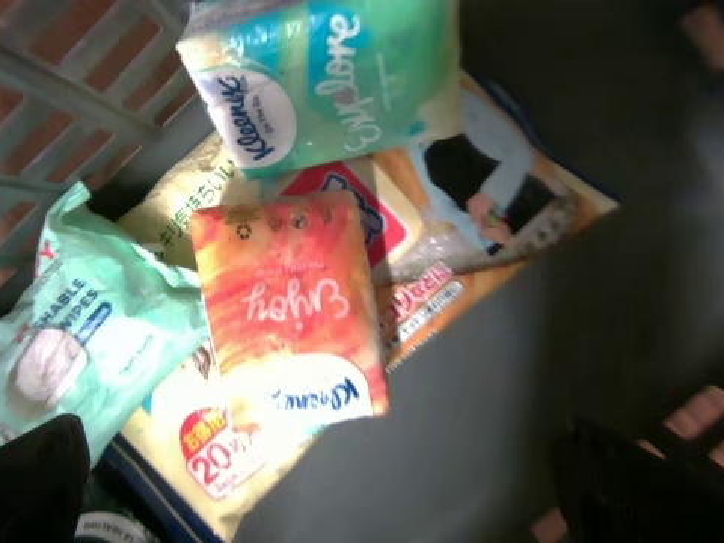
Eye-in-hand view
Rotate this picture by 180°. Which side is the teal Kleenex pack at column 328, row 76 on relative to the pale green wipes pack at column 103, row 329, left or right?
left
When pixel columns are numbered from the right, which object has the smaller column index, the pale green wipes pack at column 103, row 329 or the teal Kleenex pack at column 328, row 76?
the teal Kleenex pack
